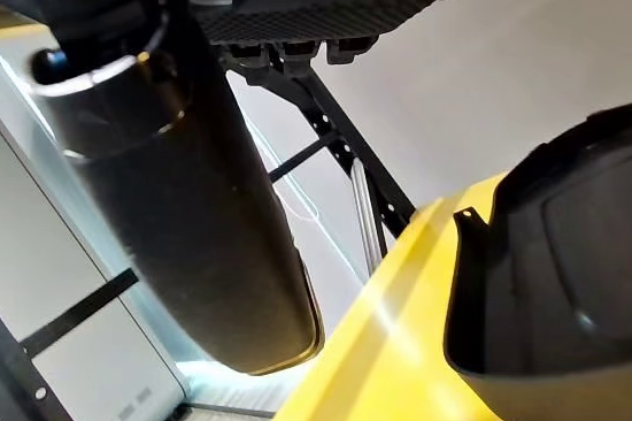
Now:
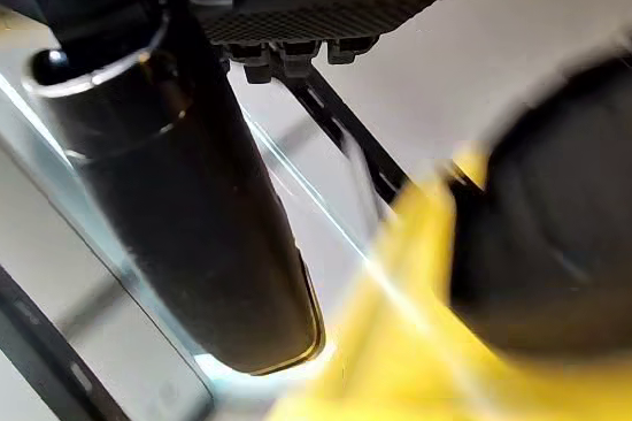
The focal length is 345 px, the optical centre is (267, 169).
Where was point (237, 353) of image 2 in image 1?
on the gripper
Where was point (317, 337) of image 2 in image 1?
on the gripper
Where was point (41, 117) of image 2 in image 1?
on the gripper
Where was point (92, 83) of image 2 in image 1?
on the gripper
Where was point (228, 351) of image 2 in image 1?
on the gripper
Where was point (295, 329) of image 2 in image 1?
on the gripper
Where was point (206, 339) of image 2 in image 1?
on the gripper
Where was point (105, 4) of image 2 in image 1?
on the gripper
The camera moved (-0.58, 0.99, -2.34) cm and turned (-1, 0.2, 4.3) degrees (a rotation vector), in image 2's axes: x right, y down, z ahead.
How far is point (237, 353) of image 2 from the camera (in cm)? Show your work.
Same point in image 1: it moves with the camera, so can't triangulate
Depth ~ 8.4 cm
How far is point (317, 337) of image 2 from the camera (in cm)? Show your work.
Same point in image 1: it moves with the camera, so can't triangulate
Depth ~ 9.2 cm
